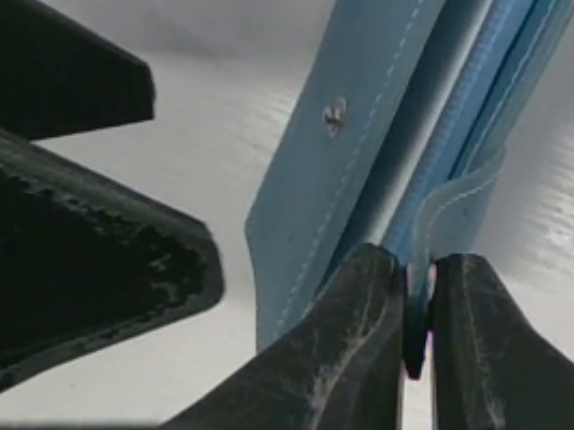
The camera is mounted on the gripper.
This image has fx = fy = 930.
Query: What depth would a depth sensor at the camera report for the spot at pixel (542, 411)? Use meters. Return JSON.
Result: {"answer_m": 0.080}
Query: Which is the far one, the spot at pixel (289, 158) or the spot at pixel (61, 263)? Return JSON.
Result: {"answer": "spot at pixel (289, 158)"}
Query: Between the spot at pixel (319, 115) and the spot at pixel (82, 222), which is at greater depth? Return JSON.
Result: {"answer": "spot at pixel (319, 115)"}
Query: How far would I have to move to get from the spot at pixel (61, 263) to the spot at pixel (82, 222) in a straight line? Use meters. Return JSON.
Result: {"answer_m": 0.007}
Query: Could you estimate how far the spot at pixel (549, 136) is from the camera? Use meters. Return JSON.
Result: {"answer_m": 0.220}
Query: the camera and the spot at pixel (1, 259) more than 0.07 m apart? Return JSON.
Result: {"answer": true}
